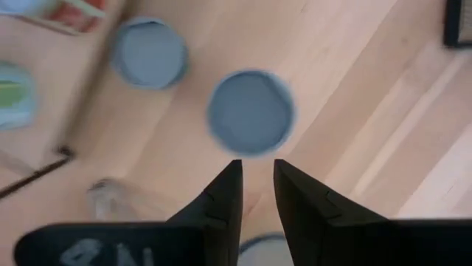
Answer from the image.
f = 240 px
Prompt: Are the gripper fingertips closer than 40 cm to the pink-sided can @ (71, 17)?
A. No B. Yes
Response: B.

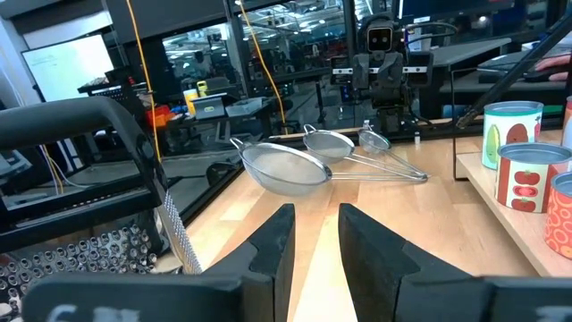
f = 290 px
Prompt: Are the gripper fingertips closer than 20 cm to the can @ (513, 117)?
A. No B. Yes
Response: A.

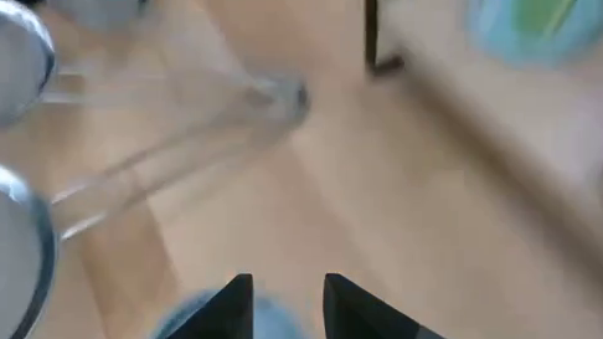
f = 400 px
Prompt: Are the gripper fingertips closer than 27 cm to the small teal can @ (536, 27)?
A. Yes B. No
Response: A.

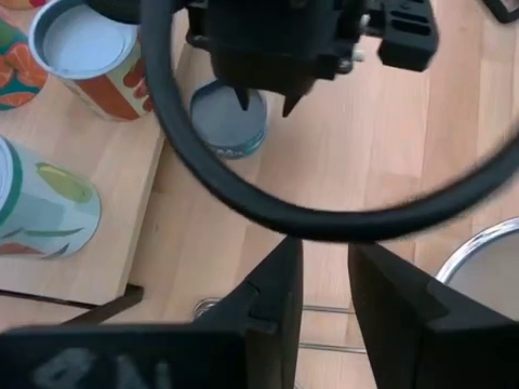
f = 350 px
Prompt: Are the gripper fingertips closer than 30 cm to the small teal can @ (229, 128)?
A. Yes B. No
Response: A.

